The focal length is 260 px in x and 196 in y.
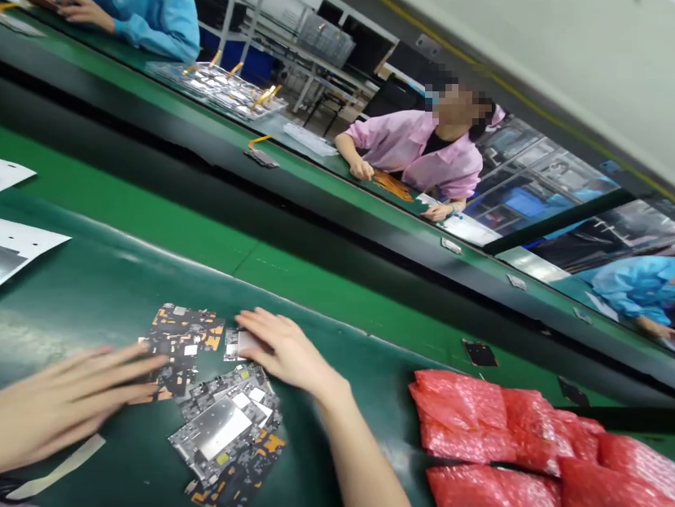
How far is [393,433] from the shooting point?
41.5 centimetres

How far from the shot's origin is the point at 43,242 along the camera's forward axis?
288 mm

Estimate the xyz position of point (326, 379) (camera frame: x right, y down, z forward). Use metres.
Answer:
(-0.015, 0.200, 0.308)

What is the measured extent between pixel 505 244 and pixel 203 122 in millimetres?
1186

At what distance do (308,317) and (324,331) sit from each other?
4.3 centimetres

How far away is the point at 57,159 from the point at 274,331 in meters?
0.541

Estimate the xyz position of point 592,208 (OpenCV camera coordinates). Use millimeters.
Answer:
(826, -195, 996)

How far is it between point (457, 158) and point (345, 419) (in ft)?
3.816

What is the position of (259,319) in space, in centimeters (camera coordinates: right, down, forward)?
(-11.0, 12.2, 34.7)

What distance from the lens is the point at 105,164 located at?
0.424m

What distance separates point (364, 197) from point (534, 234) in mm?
689

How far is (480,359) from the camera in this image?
64.9 centimetres

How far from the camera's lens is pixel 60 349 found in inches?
9.70

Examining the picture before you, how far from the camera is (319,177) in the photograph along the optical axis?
816 millimetres

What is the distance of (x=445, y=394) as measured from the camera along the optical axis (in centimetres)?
44.3

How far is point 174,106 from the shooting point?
684 mm

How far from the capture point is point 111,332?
28.3cm
